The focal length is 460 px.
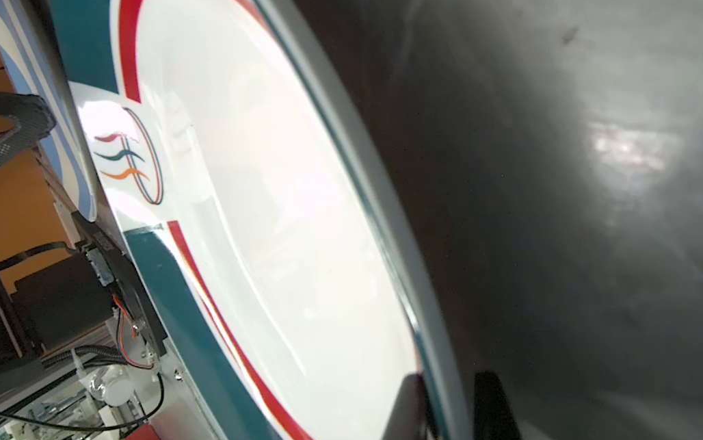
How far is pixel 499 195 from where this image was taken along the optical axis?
7.9cm

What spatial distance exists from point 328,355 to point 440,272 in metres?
0.066

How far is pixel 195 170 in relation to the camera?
0.592 ft

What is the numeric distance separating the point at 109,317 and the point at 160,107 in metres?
0.362

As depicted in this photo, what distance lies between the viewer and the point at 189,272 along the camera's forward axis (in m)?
0.221

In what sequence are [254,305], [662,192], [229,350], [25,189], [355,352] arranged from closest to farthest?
[662,192] → [355,352] → [254,305] → [229,350] → [25,189]

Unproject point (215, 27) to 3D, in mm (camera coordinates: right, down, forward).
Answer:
(-32, -45, 117)

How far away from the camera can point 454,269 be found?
0.099 metres

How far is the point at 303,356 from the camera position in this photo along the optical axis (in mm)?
174

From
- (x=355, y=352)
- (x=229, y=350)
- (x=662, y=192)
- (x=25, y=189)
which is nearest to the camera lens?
(x=662, y=192)

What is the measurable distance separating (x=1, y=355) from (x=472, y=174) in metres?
0.451

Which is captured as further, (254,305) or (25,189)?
(25,189)

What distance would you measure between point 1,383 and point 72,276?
8.0 centimetres

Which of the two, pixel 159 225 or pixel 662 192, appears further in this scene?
pixel 159 225

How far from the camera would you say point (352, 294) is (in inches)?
5.00

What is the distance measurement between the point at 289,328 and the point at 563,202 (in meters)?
0.125

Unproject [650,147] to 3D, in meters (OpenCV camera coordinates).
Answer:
(0.039, -0.008, 0.053)

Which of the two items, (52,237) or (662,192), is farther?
(52,237)

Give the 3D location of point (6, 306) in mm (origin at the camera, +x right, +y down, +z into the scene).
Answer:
(-268, 57, 459)

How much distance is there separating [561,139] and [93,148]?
21.2 centimetres

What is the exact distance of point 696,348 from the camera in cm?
6.1

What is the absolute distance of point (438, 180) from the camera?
9.0cm

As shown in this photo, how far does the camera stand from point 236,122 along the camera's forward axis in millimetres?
134
